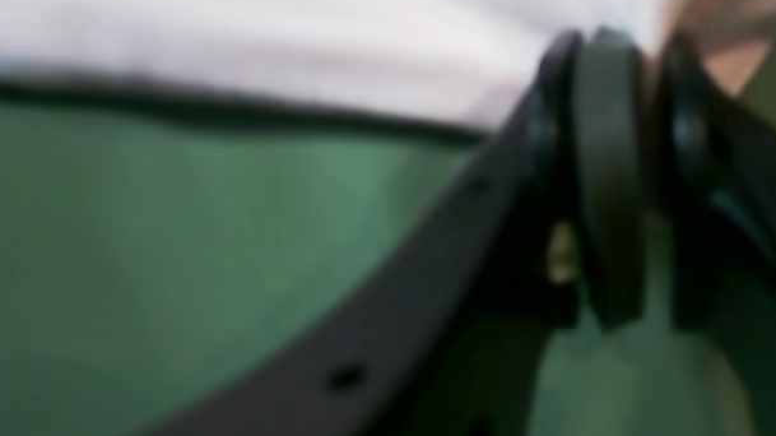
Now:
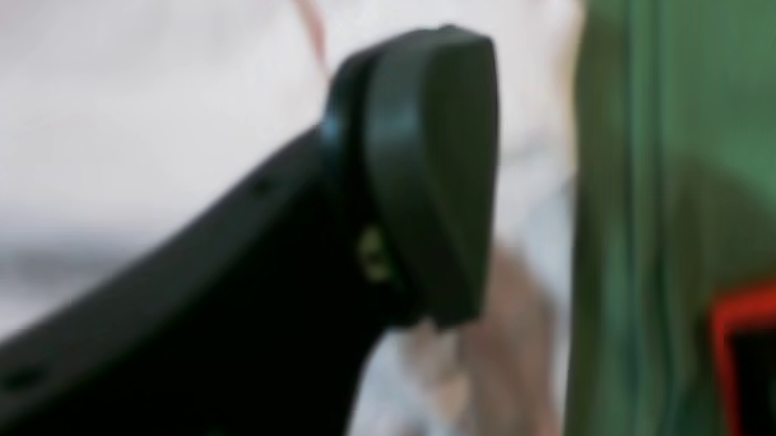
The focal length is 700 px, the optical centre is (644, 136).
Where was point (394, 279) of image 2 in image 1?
on the gripper
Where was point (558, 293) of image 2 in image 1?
out of view
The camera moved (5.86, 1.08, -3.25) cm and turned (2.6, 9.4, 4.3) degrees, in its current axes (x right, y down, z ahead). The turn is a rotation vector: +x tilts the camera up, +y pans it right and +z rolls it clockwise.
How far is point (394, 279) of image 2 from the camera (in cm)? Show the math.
In image 1: it moves with the camera, so can't triangulate
Estimated depth: about 8.7 cm
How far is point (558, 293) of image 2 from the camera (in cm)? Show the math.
In image 1: out of view, so can't triangulate
Estimated depth: about 15.7 cm
